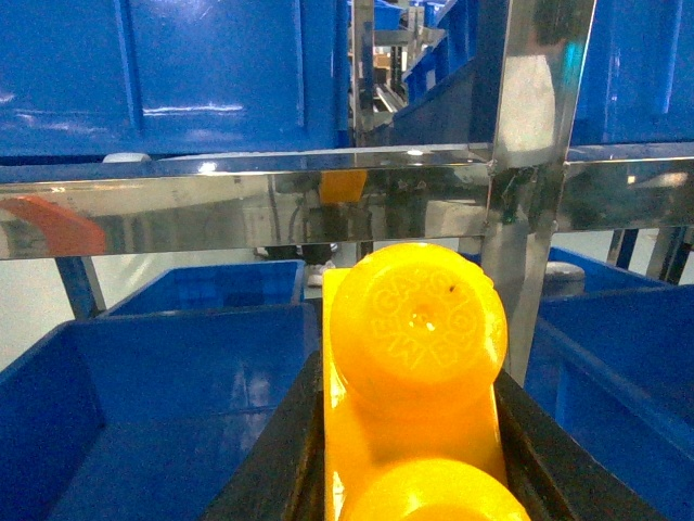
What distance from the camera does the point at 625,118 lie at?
0.917 feet

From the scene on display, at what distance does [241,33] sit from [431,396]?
28.4cm

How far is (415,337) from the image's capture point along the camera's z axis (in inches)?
2.57

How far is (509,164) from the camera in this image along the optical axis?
0.224 m

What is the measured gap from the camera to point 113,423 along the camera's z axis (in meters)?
0.659

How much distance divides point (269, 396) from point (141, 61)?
52.2 cm

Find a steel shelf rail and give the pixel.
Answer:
(249, 207)

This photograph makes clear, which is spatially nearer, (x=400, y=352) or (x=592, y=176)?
(x=400, y=352)

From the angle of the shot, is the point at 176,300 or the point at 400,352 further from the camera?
the point at 176,300

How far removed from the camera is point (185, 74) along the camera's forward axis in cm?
27.8

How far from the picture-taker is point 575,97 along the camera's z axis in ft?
0.696

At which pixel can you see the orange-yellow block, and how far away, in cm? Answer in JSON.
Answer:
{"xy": [418, 380], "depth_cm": 6.4}

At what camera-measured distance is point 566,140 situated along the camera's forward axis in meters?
0.222

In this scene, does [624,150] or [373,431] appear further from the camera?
[624,150]

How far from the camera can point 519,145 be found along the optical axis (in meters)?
0.220

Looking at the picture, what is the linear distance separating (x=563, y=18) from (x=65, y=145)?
28.9 centimetres

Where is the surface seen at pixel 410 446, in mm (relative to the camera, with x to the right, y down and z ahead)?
(8, 28, 69)

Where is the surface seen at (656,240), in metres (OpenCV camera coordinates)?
(0.743, -0.072, 1.079)

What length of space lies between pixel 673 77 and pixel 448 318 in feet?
0.981
